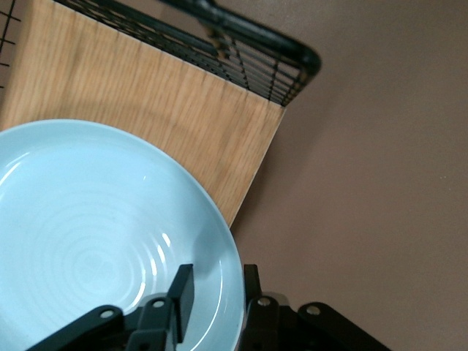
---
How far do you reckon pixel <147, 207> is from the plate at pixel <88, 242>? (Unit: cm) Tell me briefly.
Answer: About 4.3 centimetres apart.
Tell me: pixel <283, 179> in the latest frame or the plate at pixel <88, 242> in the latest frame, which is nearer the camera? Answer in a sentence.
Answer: The plate at pixel <88, 242> in the latest frame is nearer.
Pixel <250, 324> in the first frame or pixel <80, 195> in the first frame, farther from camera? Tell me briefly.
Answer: Farther: pixel <80, 195> in the first frame
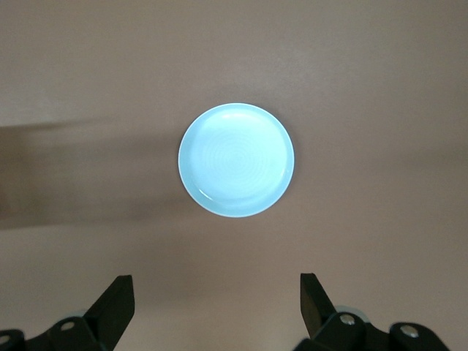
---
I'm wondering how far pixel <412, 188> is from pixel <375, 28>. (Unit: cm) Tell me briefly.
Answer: Straight line: 27.0 centimetres.
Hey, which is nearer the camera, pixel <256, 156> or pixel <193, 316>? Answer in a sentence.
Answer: Pixel <256, 156> is the nearer one.
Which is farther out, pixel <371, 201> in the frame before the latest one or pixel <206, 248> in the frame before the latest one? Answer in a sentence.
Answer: It's pixel <371, 201> in the frame before the latest one.
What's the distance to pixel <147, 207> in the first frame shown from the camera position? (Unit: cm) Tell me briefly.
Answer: 15.4 centimetres from the camera.
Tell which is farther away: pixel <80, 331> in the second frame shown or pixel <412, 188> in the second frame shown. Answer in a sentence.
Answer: Pixel <412, 188> in the second frame shown is farther.
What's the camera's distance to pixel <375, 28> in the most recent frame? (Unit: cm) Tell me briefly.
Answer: 42.6 centimetres from the camera.
